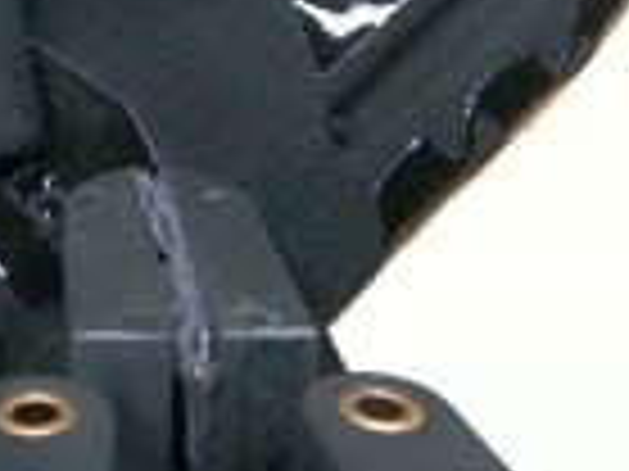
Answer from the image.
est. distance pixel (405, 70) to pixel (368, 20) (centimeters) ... 0.8
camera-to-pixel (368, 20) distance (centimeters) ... 13.1
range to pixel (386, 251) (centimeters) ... 12.2
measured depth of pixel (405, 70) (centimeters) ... 12.9
